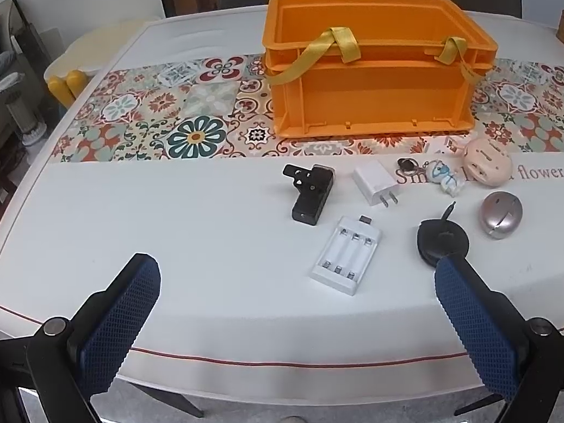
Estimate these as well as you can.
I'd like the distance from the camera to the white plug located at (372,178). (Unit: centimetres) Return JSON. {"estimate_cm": 37.4}
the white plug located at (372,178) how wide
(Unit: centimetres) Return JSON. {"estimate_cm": 4.1}
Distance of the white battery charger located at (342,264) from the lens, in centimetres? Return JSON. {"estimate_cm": 31.9}
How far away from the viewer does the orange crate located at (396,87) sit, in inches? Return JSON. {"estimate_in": 16.0}
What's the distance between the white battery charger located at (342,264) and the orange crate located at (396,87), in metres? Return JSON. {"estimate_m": 0.230}
